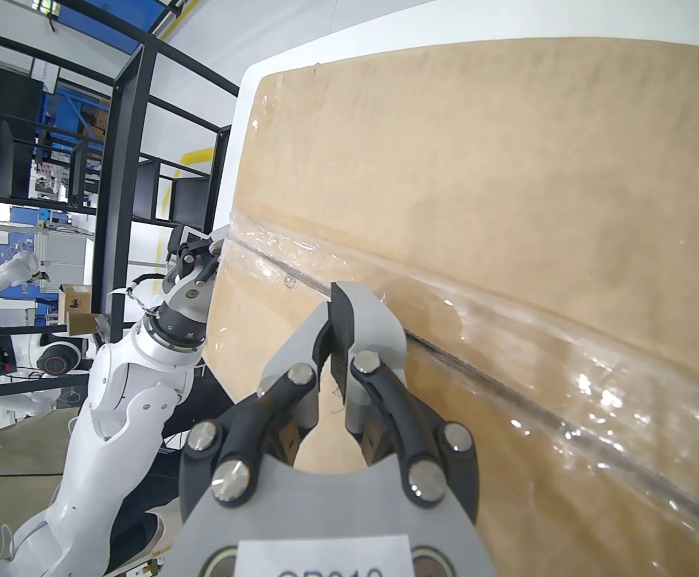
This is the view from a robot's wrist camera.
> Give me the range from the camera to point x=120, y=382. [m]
The z-distance from the camera to point x=120, y=382 is 0.300 meters.
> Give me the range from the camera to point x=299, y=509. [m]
The z-distance from the camera to point x=299, y=509 is 0.056 meters.
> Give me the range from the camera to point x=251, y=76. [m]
The z-distance from the camera to point x=251, y=76 is 0.499 meters.
